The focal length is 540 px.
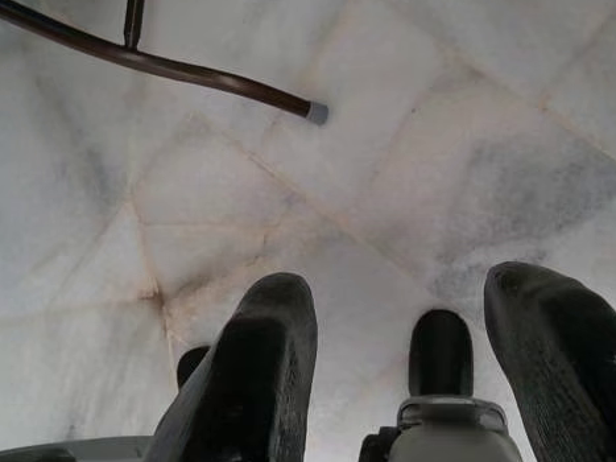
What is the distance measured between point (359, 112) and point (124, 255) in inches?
14.25

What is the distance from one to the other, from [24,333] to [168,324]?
0.212 metres

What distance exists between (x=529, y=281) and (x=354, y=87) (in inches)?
24.46

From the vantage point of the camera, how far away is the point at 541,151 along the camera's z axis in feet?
2.020

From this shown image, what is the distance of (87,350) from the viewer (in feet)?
2.389

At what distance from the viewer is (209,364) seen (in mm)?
70

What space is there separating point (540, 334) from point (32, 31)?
1.998 feet

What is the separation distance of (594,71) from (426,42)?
0.204m

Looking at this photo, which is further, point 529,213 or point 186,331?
point 186,331

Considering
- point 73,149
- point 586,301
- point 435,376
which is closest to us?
point 586,301

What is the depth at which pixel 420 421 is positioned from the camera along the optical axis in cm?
28.9

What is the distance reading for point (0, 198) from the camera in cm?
79.2

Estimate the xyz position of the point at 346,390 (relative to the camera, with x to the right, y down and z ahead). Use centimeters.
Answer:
(4.7, 19.1, 64.0)

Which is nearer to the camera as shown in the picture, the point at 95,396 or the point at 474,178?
the point at 474,178

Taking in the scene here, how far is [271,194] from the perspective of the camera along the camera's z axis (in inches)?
27.08

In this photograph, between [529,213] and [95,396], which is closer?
[529,213]

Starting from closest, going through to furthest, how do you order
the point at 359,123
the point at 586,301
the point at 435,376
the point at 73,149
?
the point at 586,301 < the point at 435,376 < the point at 359,123 < the point at 73,149

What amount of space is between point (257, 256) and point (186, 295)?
0.107m

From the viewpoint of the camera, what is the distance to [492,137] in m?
0.630

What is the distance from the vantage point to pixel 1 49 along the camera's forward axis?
2.728ft

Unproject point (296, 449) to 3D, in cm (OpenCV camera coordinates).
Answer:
(-0.2, 3.1, 7.6)

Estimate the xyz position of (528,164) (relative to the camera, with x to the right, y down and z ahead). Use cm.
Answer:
(26.3, -7.9, 61.8)

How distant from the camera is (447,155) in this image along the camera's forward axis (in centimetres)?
64.0
